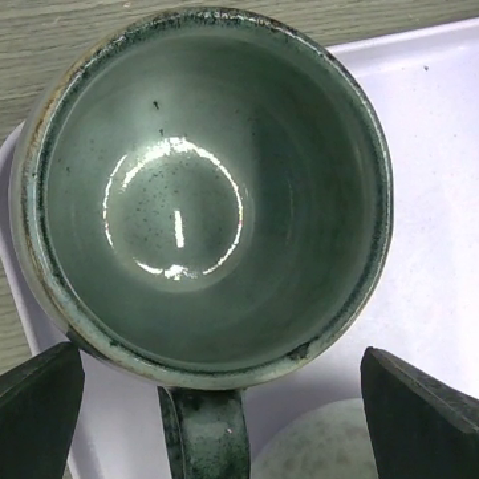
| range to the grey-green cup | 15.7cm |
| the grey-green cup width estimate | 8.6cm |
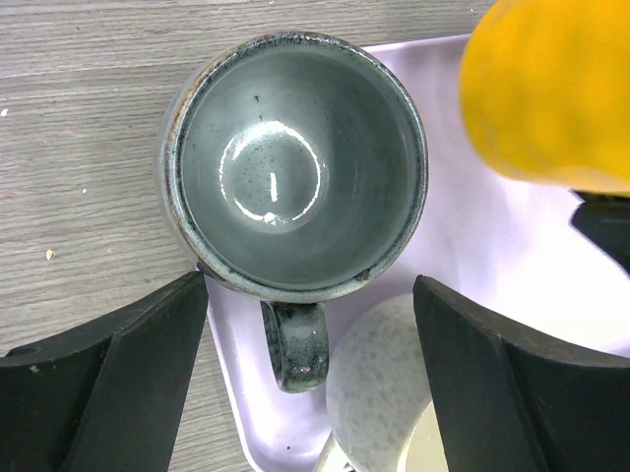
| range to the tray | 23.2cm |
